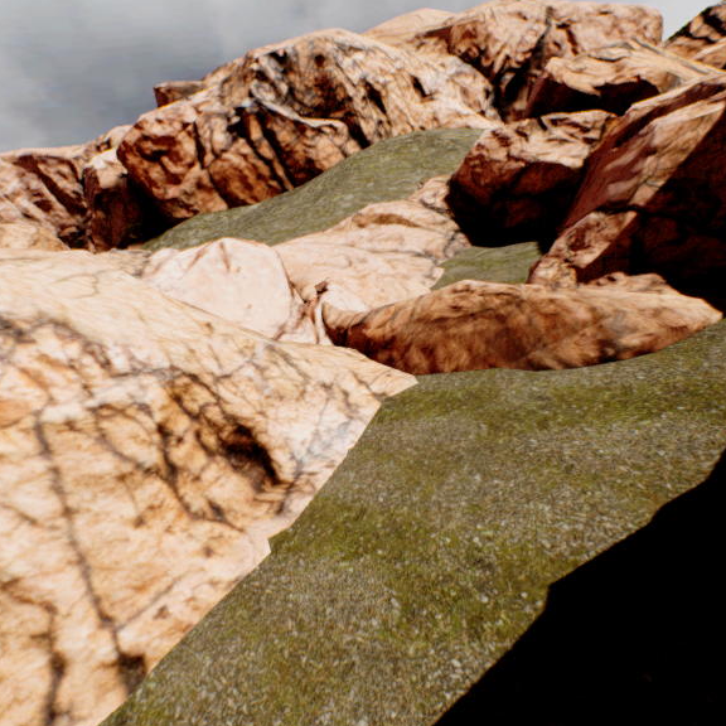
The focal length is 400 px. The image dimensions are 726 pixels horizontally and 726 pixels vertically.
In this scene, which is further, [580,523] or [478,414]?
[478,414]

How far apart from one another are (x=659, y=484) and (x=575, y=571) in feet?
4.64

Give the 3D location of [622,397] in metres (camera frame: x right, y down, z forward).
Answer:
(3.73, 0.49, 5.93)

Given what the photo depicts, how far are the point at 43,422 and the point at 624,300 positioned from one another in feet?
29.9

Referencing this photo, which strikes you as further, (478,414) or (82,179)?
(82,179)

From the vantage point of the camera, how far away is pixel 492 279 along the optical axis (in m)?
13.2

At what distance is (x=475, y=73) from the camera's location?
50.7 m

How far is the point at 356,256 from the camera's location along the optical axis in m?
16.4

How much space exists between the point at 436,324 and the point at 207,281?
21.7ft

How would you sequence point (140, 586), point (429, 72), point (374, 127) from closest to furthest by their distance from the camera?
point (140, 586) → point (374, 127) → point (429, 72)

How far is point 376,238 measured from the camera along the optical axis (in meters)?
17.7

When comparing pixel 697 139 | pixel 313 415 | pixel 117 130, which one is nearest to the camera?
pixel 313 415

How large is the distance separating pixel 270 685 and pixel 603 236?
1122cm

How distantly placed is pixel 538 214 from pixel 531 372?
11.2m

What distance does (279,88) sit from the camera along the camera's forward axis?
4007 centimetres

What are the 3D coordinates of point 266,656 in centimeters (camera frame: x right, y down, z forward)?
(-106, 319, 449)

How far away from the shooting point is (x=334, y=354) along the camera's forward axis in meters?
9.65

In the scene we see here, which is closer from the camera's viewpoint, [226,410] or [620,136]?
[226,410]

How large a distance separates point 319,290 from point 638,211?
28.1 ft

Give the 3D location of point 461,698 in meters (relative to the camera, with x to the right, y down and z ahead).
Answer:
(0.84, 2.86, 3.56)

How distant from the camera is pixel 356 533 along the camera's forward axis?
5.58 m

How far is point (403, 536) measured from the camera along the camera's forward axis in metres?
5.29

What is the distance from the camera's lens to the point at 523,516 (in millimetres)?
4894
